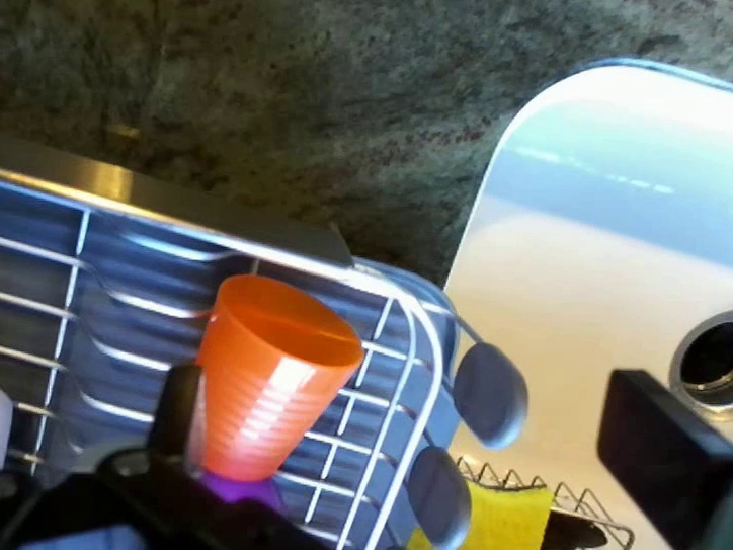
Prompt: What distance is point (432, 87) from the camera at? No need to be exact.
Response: roughly 17 inches

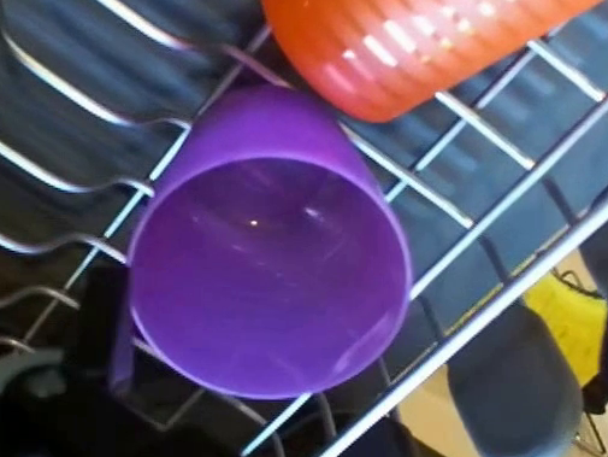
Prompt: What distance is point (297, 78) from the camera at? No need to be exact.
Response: roughly 12 inches

